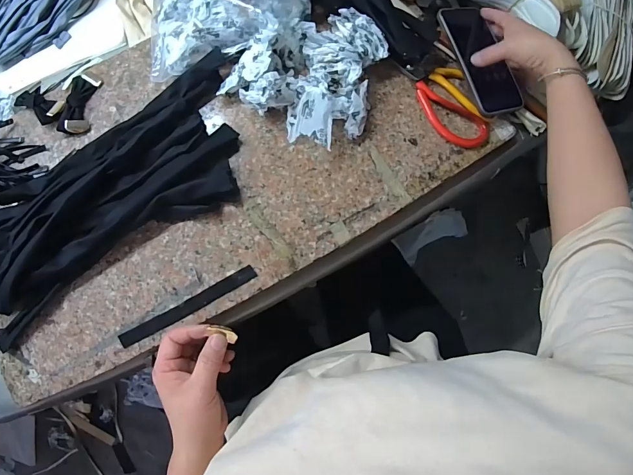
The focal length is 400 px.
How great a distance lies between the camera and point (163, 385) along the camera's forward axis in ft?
1.03

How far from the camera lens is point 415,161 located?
1.404 ft

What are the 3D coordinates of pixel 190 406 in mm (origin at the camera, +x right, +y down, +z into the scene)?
(-102, 145, 301)

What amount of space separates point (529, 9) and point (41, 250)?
2.150 ft

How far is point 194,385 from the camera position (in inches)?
12.09

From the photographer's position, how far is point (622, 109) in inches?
23.16

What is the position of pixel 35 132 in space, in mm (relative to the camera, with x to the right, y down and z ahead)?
(-339, -115, 378)

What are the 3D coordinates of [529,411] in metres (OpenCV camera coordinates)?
(0.123, 0.105, 0.189)

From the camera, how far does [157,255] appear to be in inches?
14.77

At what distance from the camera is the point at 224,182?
0.38 metres

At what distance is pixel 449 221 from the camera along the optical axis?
1.14m

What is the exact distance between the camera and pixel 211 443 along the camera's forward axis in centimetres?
30.7

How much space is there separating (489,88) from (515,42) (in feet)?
0.24

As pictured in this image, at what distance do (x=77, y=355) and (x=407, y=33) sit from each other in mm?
512

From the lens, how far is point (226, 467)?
0.25 m
